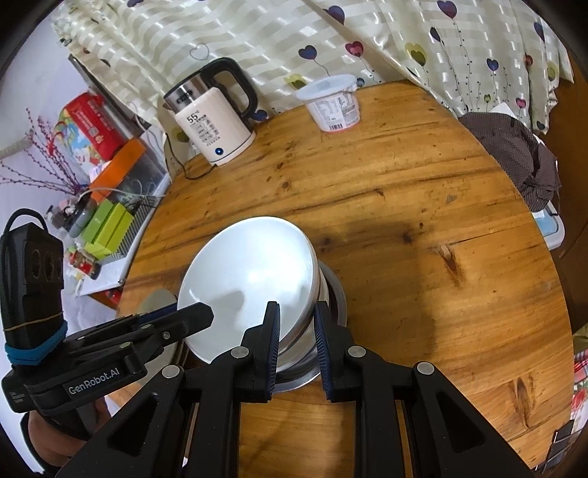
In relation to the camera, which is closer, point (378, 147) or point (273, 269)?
point (273, 269)

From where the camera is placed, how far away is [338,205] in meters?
0.278

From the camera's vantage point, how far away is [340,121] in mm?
353

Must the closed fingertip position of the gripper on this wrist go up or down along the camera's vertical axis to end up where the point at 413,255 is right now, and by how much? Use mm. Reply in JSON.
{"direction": "up", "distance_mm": 30}

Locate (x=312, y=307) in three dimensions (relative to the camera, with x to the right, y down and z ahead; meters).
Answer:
(0.011, 0.033, 0.123)

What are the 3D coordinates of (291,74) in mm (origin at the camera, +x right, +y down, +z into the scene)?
(-6, -472, 477)

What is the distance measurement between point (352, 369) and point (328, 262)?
6.72 inches

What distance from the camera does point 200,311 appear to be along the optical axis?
0.463ft

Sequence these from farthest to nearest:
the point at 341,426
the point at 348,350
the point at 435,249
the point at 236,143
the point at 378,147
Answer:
the point at 236,143 > the point at 378,147 > the point at 435,249 > the point at 341,426 > the point at 348,350

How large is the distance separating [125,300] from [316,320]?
0.515 metres

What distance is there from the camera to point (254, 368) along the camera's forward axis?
73 millimetres

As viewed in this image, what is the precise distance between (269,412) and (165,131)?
0.714m

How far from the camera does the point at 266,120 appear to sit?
0.573 metres

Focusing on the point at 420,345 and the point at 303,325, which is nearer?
the point at 303,325

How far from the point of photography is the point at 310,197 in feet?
1.010

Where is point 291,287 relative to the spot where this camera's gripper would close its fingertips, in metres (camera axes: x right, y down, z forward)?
(-0.003, -0.009, 0.032)

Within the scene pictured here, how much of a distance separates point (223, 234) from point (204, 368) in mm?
124

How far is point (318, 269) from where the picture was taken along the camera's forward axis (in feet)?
0.438

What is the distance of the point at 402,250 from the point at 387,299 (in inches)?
2.10

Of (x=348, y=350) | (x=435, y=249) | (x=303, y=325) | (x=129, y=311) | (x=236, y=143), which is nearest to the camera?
(x=348, y=350)

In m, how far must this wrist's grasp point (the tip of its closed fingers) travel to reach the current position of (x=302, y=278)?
0.029

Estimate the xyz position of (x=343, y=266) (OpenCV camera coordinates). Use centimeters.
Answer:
(5.1, 1.7, 23.0)

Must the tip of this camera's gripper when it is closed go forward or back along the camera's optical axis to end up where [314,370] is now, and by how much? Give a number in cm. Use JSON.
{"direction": "forward", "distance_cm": 1.9}

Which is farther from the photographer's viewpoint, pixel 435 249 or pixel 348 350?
pixel 435 249

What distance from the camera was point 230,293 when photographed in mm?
179

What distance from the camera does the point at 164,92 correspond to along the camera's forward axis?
1.502ft

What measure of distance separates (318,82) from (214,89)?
0.234m
